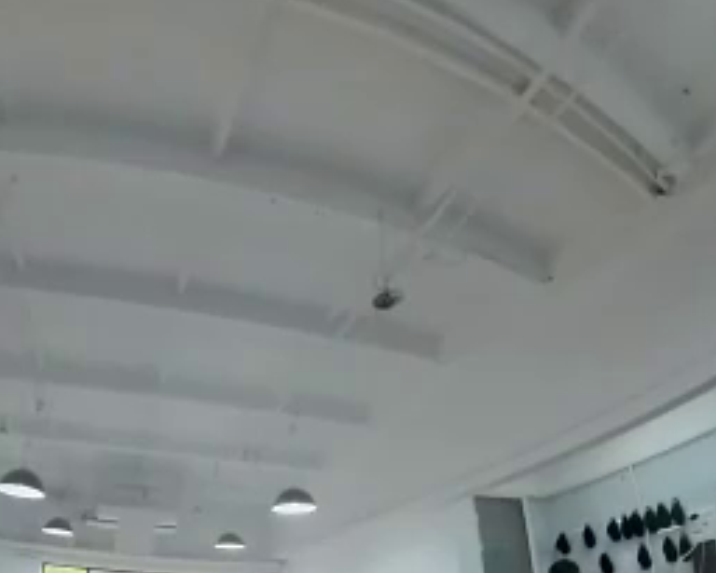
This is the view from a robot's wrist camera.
Give the depth of the surface at (267, 233) relative to the camera. (in m)

Approx. 3.2 m

Along the camera's viewing axis, how much farther is the surface at (76, 205) than the surface at (113, 43) (m)?

Approx. 0.7 m

Verify: the surface at (337, 347) has smaller depth from the camera than the surface at (110, 529).

Yep

Tell me how far it is between the surface at (199, 549) and the surface at (76, 205). (in m)

Approx. 5.8 m

what depth is the surface at (199, 549) at
(in m)

Approx. 5.7 m

please estimate depth for the surface at (488, 434)
(in m)

Approx. 4.0 m

